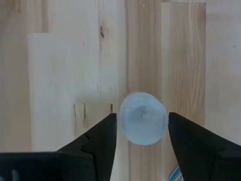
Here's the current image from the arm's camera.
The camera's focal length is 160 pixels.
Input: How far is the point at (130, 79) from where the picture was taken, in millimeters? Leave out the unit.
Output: 161
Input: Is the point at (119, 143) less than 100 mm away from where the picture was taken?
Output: nope
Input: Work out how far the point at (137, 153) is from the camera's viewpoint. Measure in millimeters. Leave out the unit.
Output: 164
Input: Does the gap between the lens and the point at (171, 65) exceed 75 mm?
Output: yep
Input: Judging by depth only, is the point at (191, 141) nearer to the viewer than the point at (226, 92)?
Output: yep
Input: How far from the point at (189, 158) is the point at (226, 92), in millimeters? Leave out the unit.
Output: 115
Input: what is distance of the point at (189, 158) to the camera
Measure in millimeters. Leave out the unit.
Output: 74
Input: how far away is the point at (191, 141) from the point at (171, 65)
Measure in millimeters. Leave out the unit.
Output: 101
